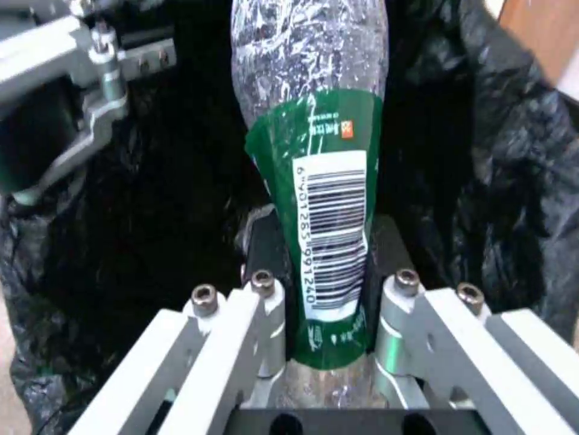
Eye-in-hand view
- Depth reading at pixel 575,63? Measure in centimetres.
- about 55.9 centimeters
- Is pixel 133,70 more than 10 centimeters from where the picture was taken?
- yes
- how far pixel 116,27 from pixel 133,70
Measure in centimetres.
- about 1.6 centimeters
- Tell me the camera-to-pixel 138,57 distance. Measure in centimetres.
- about 14.5 centimeters
